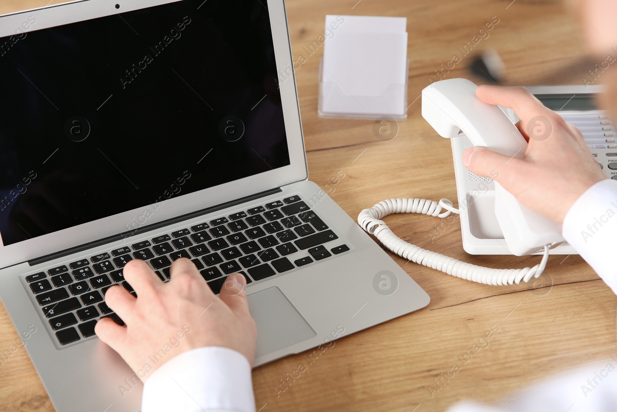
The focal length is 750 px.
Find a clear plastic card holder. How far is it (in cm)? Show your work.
Location: (361, 104)
Edge pixels: (319, 99), (407, 102)
Span in pixels = √((407 - 319)² + (102 - 99)²) = 88 px
Physical span ≈ 9.7 cm
Distance from the camera = focal length × physical span / span in pixels = 750 × 9.7 / 88 = 82.7 cm
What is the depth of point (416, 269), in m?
0.639
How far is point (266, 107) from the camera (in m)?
0.683
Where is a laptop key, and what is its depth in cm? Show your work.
Location: (316, 239)
Edge pixels: (295, 245), (336, 234)
Span in pixels = √((336 - 295)² + (245 - 234)²) = 42 px
Physical span ≈ 3.6 cm
Distance from the camera = focal length × physical span / span in pixels = 750 × 3.6 / 42 = 64.3 cm
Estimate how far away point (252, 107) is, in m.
0.678
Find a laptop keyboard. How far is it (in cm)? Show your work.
Location: (198, 244)
Edge pixels: (37, 301), (326, 225)
Span in pixels = √((326 - 37)² + (301 - 225)²) = 299 px
Physical span ≈ 25.2 cm
Distance from the camera = focal length × physical span / span in pixels = 750 × 25.2 / 299 = 63.2 cm
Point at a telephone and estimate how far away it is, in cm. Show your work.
Location: (506, 208)
Edge pixels: (459, 78), (486, 282)
Span in pixels = √((486 - 459)² + (282 - 78)²) = 206 px
Physical span ≈ 17.4 cm
Distance from the camera = focal length × physical span / span in pixels = 750 × 17.4 / 206 = 63.3 cm
